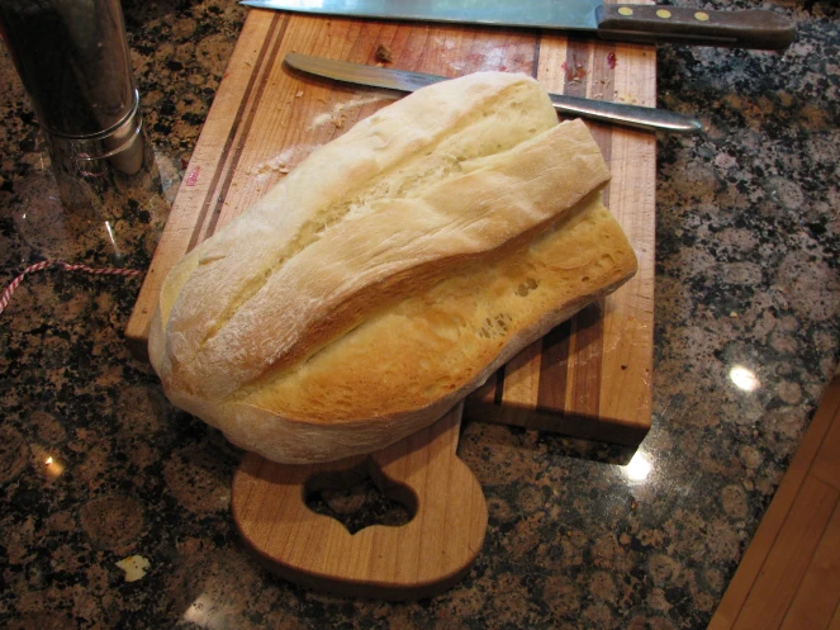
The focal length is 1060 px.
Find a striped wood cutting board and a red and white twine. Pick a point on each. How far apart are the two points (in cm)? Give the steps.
Striped wood cutting board: pixel (321, 113), depth ≈ 60.8 cm
Red and white twine: pixel (63, 266), depth ≈ 57.3 cm
Gap across the image ≈ 16.3 cm
Depth gap = 60.8 − 57.3 = 3.5 cm
Distance = √(gap across the image² + depth gap²) = √(16.3² + 3.5²) = 16.7 cm
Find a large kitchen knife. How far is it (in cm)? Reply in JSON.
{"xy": [546, 12], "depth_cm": 63.9}
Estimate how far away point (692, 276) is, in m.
0.584
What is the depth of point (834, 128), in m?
0.649
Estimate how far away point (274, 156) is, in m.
0.590
